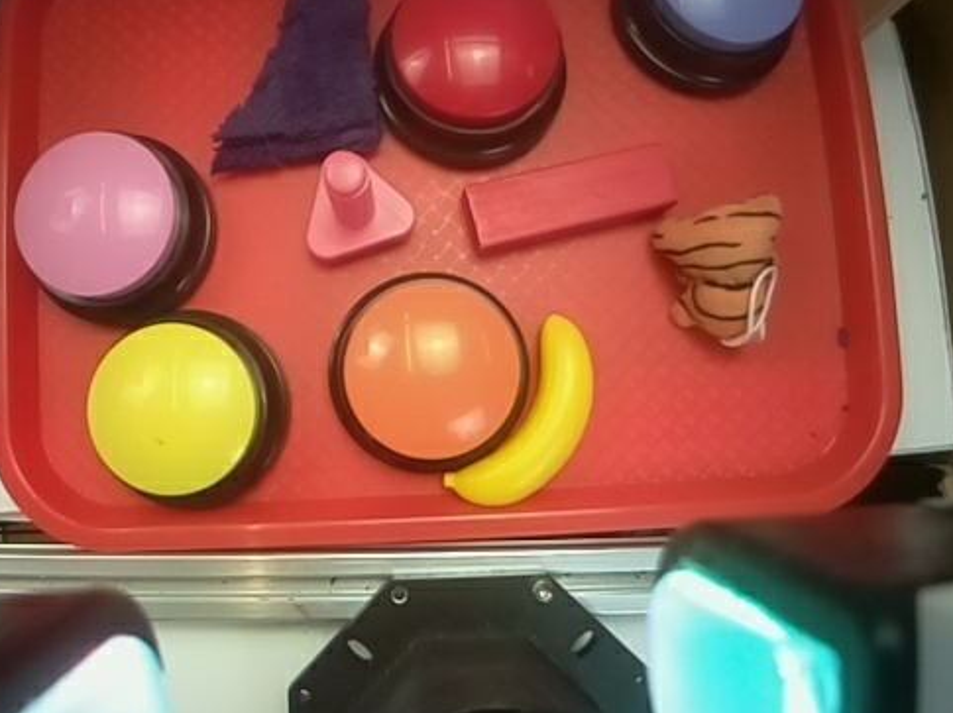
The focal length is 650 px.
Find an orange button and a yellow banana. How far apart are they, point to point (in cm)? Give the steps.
Orange button: pixel (431, 370), depth ≈ 26.1 cm
Yellow banana: pixel (535, 423), depth ≈ 27.4 cm
Gap in the image plane ≈ 4.9 cm
Depth gap = 27.4 − 26.1 = 1.3 cm
Total distance = √(gap in the image plane² + depth gap²) = √(4.9² + 1.3²) = 5.1 cm
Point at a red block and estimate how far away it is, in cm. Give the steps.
Pixel: (572, 199)
Edge pixels: (469, 221), (671, 176)
Span in pixels = √((671 − 469)² + (221 − 176)²) = 207 px
Real span ≈ 9.3 cm
Distance from the camera = focal length × real span / span in pixels = 650 × 9.3 / 207 = 29.2 cm
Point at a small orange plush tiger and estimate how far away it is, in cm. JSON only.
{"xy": [722, 266], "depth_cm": 26.3}
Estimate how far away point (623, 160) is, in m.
0.28
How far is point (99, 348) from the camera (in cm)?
29.6
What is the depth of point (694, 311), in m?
0.28
